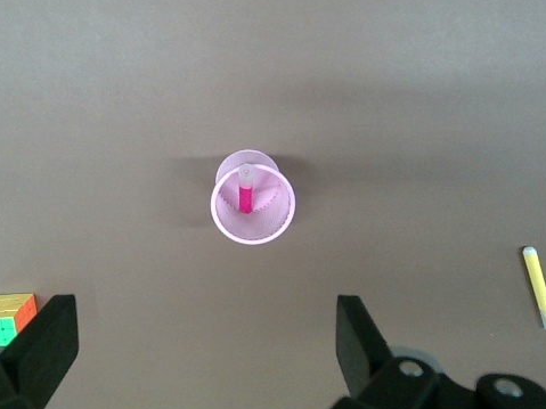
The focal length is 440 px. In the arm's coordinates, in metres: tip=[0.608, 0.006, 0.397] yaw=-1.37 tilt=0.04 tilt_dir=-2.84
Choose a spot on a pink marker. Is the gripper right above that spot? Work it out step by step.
Pink marker: pixel (246, 172)
Going straight down, the gripper lands at: (224, 176)
Offset right in the picture ≈ 0.023 m
Offset up in the picture ≈ 0.007 m
Picture right, in the arm's axes = (cos(yaw), sin(yaw)) = (cos(-1.37), sin(-1.37)) = (0.199, -0.980)
Picture up, in the arm's axes = (-sin(yaw), cos(yaw)) = (0.980, 0.199)
Move = offset right × picture right + offset up × picture up = 0.023 × (0.199, -0.980) + 0.007 × (0.980, 0.199) = (0.011, -0.021) m
Goal = tip + move = (0.608, 0.006) + (0.011, -0.021) = (0.619, -0.015) m
Length of the move = √(0.011² + (-0.021)²) = 0.024 m
Lined up (within 0.02 m)? 0.024 ≥ 0.02, so no
